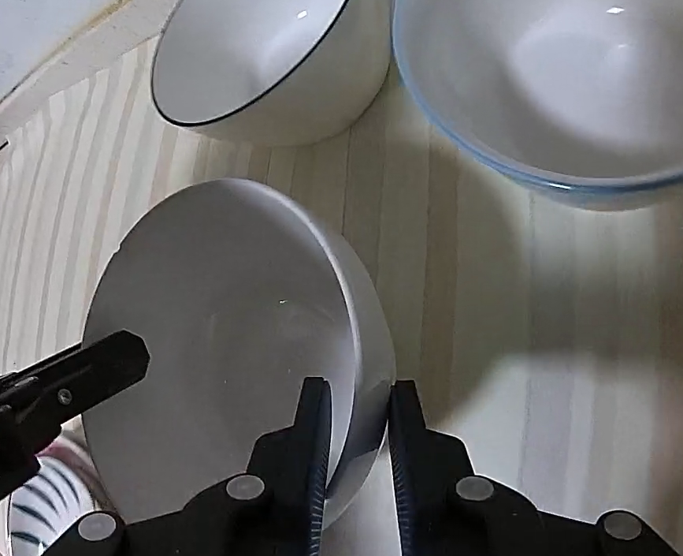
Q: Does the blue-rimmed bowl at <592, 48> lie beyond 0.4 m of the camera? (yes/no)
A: no
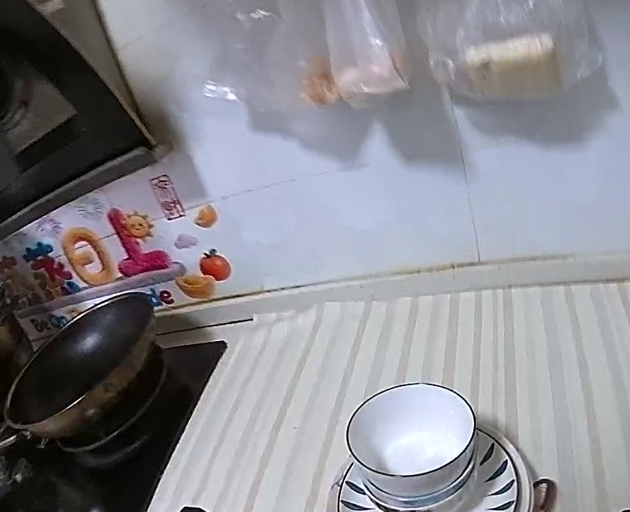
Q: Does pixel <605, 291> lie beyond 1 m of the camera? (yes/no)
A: no
